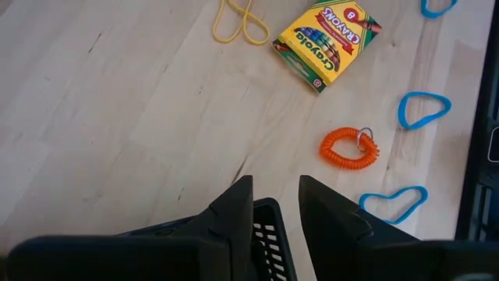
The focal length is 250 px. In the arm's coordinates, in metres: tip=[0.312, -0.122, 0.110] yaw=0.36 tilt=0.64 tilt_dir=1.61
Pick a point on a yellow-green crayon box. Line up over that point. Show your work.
Yellow-green crayon box: at (328, 36)
Going straight down, the gripper lands at: (233, 198)
Gap right in the picture ~ 0.094 m
Gap up in the picture ~ 0.164 m
Picture right, in the arm's axes = (cos(yaw), sin(yaw)) = (cos(0.36), sin(0.36)) = (0.936, 0.352)
Picture up, in the arm's axes = (-sin(yaw), cos(yaw)) = (-0.352, 0.936)
Move = gap right * picture right + gap up * picture up = 0.094 * (0.936, 0.352) + 0.164 * (-0.352, 0.936) = (0.030, 0.187) m
Goal = tip + move = (0.312, -0.122) + (0.030, 0.187) = (0.342, 0.065) m
Length of the move = sqrt(0.030**2 + 0.187**2) = 0.189 m
Lined up before the move (within 0.02 m)? 0.189 >= 0.02, so no
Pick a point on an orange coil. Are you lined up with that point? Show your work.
Orange coil: at (345, 133)
Going straight down, the gripper lands at: (233, 198)
Gap right in the picture ~ 0.108 m
Gap up in the picture ~ 0.063 m
Picture right, in the arm's axes = (cos(yaw), sin(yaw)) = (cos(0.36), sin(0.36)) = (0.936, 0.352)
Picture up, in the arm's axes = (-sin(yaw), cos(yaw)) = (-0.352, 0.936)
Move = gap right * picture right + gap up * picture up = 0.108 * (0.936, 0.352) + 0.063 * (-0.352, 0.936) = (0.079, 0.097) m
Goal = tip + move = (0.312, -0.122) + (0.079, 0.097) = (0.391, -0.025) m
Length of the move = sqrt(0.079**2 + 0.097**2) = 0.125 m
Lined up (within 0.02 m)? 0.125 >= 0.02, so no
